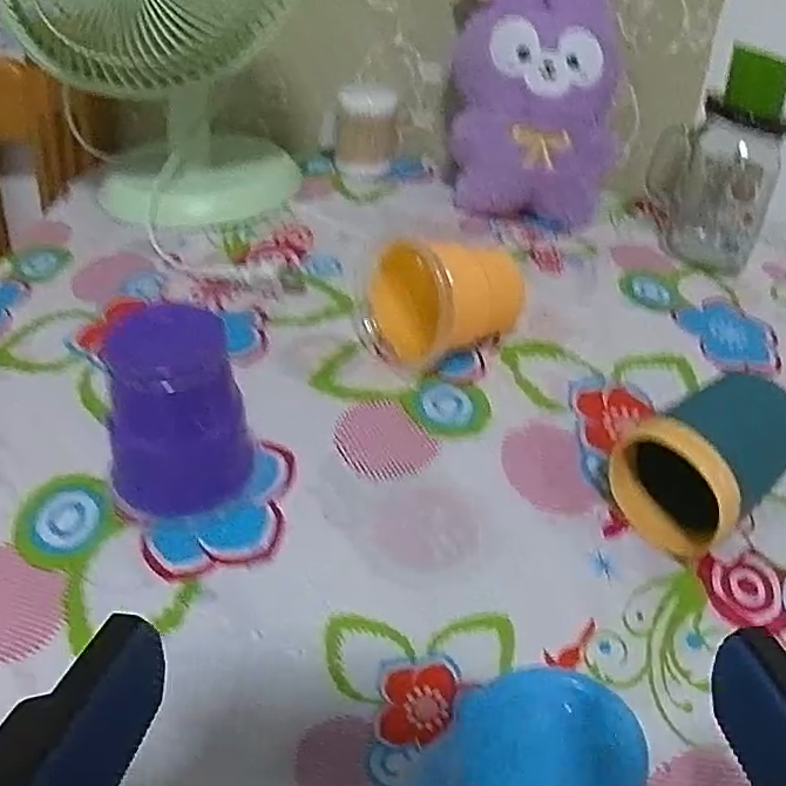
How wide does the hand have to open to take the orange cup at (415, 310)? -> 6 centimeters
